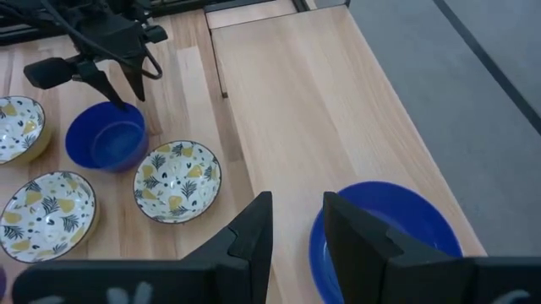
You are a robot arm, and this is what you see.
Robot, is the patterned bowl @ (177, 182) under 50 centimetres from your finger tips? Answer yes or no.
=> Yes
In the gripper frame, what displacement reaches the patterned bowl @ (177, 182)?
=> 15.6 centimetres to the left / 13.6 centimetres down / 28.4 centimetres forward
